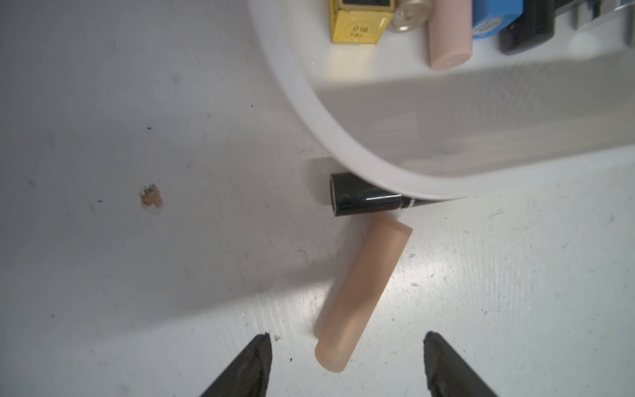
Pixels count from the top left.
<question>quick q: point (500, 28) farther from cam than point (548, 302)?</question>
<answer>nope</answer>
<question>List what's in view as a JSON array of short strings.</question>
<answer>["white bin with small items in it", "pink cylinder on the surface", "black cylinder partly under the bin's rim", "small brownish mark or scrap on the surface", "two dark gripper fingertips", "white surface"]</answer>
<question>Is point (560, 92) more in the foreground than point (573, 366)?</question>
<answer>yep</answer>
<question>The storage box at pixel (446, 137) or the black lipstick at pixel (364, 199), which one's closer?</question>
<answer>black lipstick</answer>
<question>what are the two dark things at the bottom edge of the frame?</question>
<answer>the gripper's fingertips</answer>
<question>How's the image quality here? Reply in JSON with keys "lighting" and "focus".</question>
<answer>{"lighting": "dim and uneven, with soft shadows", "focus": "slightly soft"}</answer>
